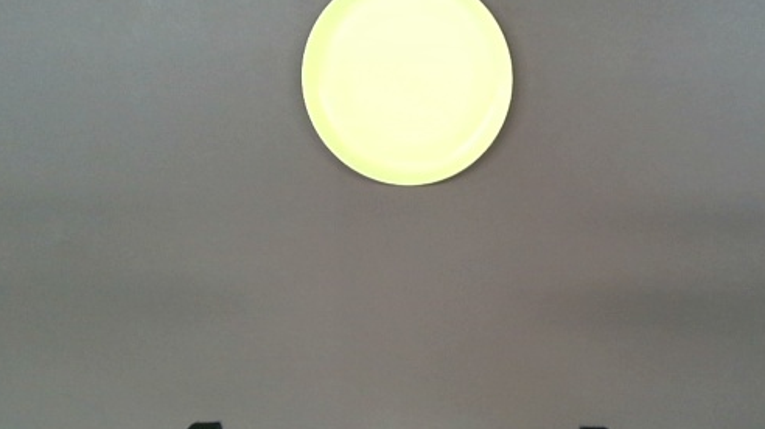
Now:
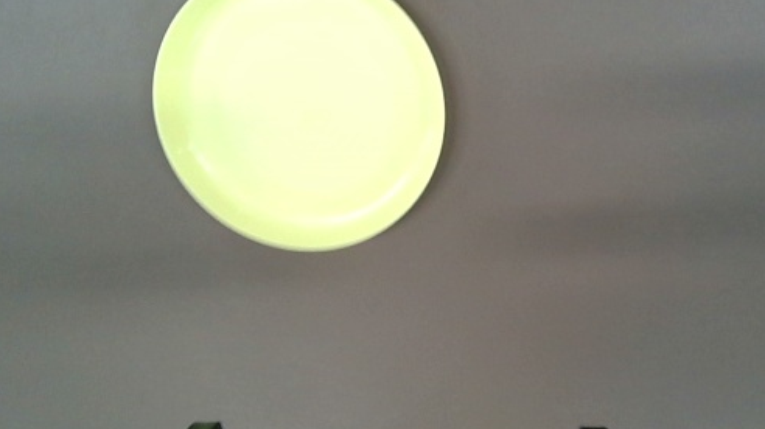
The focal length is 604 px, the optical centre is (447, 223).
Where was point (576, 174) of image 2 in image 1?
[598, 153]
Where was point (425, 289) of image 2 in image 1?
[474, 232]
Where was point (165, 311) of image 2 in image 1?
[269, 228]
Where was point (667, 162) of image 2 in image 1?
[666, 151]
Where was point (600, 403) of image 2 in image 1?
[600, 346]
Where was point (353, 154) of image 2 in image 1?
[437, 118]
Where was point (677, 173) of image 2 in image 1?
[673, 161]
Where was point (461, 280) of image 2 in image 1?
[503, 228]
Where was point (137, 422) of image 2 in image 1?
[225, 322]
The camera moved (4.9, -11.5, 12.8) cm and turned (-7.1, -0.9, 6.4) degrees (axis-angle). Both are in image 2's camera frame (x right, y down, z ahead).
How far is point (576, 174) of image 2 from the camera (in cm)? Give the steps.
Match in image 1: (598, 153)
Lens distortion: small
With the camera's turn undone = (598, 153) rotated by (7.1, 0.9, -6.4) degrees = (599, 58)
Disparity in y = 58 - 174 = -116 px
Pixels from centre = 58 - 223 = -165 px
Depth = (focal length * move down - pixels from centre * move ahead) / disparity = (604 * (-11.5) - (-165) * 12.8) / (-116) = (-6946 - (-2112)) / (-116) = -4834 / (-116) = 41.7 cm
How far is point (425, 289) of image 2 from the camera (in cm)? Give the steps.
Match in image 1: (474, 232)
Lens distortion: small
With the camera's turn undone = (474, 232) rotated by (7.1, 0.9, -6.4) degrees = (480, 153)
Disparity in y = 153 - 289 = -136 px
Pixels from centre = 153 - 223 = -70 px
Depth = (focal length * move down - pixels from centre * move ahead) / disparity = (604 * (-11.5) - (-70) * 12.8) / (-136) = (-6946 - (-896)) / (-136) = -6050 / (-136) = 44.5 cm
